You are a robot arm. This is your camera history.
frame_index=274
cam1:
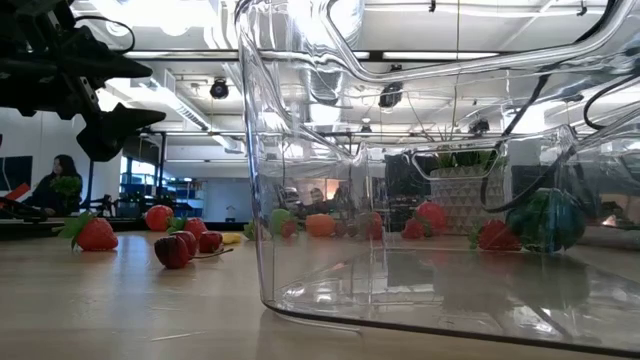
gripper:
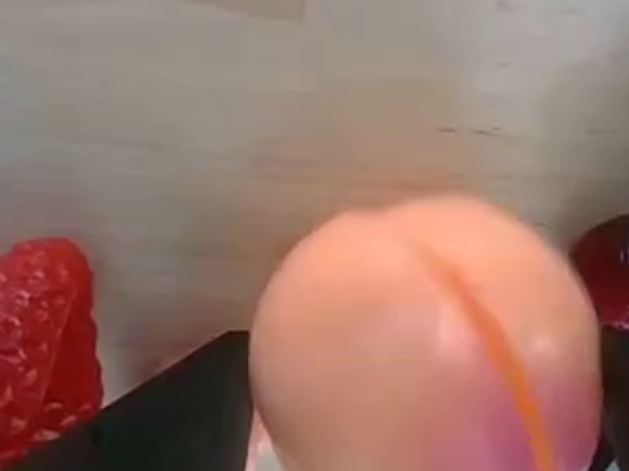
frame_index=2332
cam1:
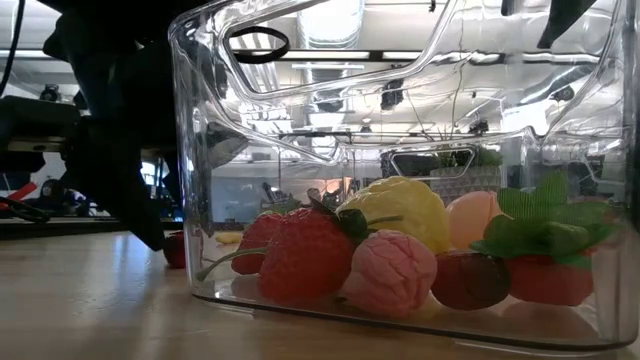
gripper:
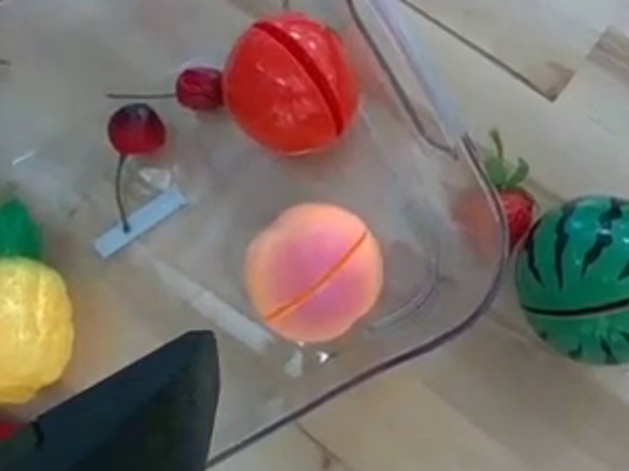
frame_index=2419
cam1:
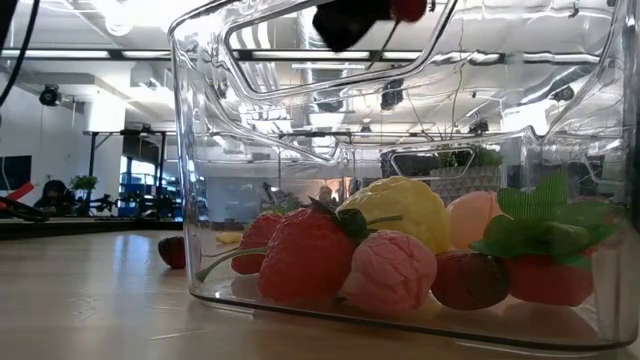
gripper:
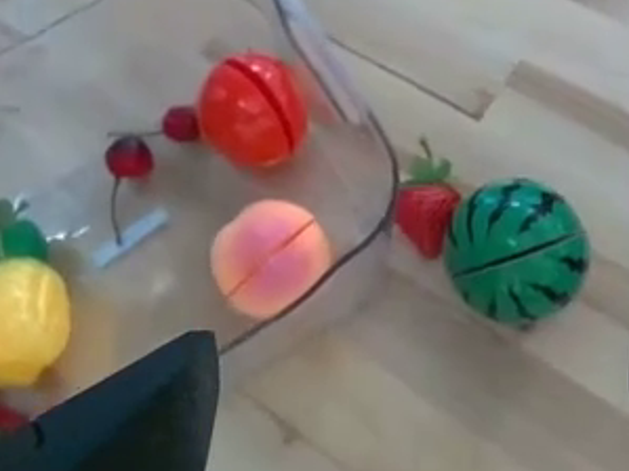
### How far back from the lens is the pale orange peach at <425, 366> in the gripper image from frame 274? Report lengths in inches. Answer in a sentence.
I'd estimate 3.6 inches.

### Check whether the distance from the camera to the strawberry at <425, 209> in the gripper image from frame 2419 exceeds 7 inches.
Yes.

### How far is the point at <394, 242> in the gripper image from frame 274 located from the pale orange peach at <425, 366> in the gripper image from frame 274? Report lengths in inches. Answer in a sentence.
They're about 0.7 inches apart.

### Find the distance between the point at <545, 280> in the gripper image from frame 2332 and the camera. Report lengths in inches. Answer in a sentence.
I'd say 9.3 inches.

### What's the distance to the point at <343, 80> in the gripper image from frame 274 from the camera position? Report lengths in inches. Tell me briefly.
About 3.9 inches.

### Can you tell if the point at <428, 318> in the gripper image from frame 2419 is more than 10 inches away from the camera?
Yes.

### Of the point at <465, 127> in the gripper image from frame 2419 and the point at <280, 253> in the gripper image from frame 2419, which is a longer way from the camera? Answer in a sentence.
The more distant is the point at <465, 127> in the gripper image from frame 2419.

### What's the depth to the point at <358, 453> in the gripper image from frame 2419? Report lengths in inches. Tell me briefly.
Roughly 12.2 inches from the viewpoint.

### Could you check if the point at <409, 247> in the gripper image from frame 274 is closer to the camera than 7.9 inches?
Yes.

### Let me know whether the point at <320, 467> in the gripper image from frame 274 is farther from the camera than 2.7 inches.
Yes.

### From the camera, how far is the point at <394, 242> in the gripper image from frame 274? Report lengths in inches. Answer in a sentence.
That's 3.8 inches.

